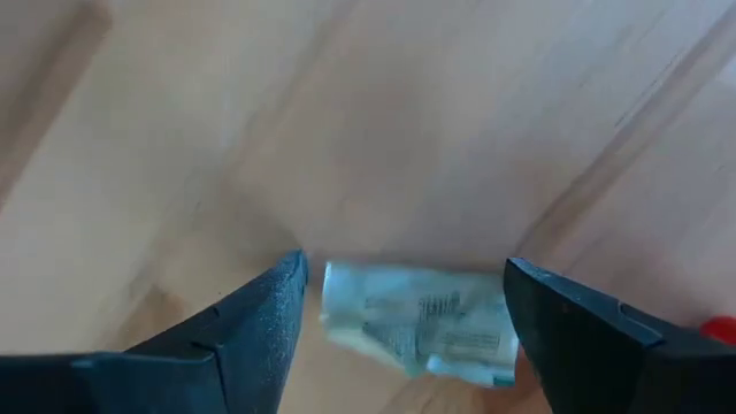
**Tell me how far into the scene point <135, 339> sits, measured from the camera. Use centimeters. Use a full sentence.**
The camera's distance to point <135, 339> comes out to 10.4cm.

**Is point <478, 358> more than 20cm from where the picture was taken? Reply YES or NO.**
NO

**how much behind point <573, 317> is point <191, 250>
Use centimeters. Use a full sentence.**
Point <191, 250> is more remote from the camera than point <573, 317> by 2.2cm.

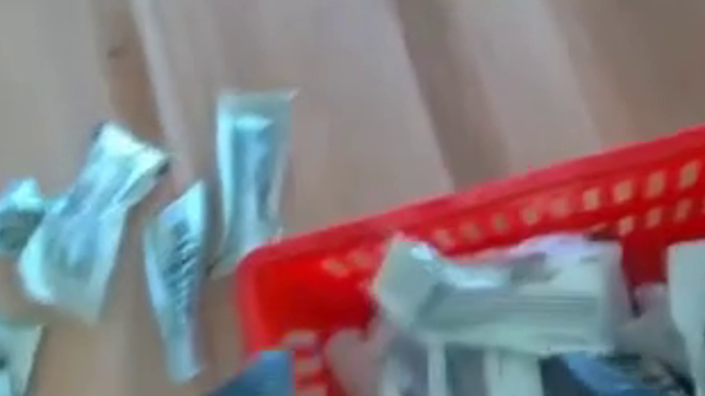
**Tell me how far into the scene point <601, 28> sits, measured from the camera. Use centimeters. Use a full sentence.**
The camera's distance to point <601, 28> comes out to 21.5cm.

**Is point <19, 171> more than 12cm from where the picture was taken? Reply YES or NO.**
YES

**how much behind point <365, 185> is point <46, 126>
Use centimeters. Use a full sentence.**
Point <46, 126> is more remote from the camera than point <365, 185> by 4.5cm.

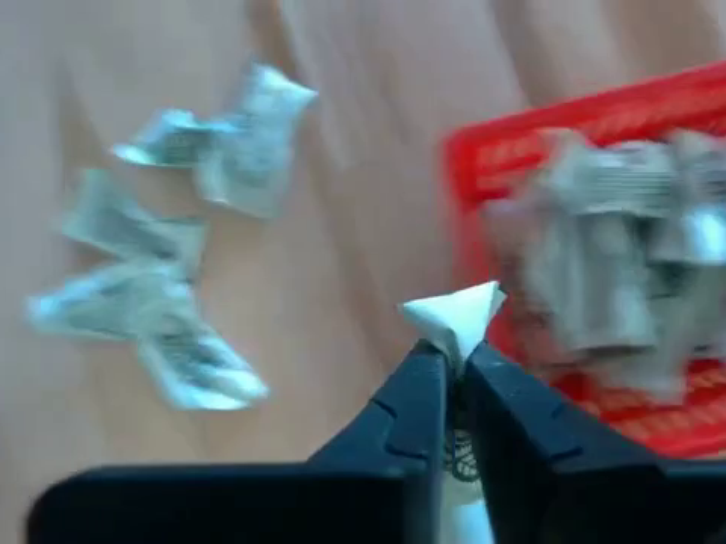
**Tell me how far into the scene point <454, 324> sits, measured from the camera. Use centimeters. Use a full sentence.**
The camera's distance to point <454, 324> comes out to 10.4cm.

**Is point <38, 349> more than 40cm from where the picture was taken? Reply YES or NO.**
NO

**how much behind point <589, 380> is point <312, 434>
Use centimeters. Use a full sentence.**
Point <312, 434> is more remote from the camera than point <589, 380> by 2.8cm.

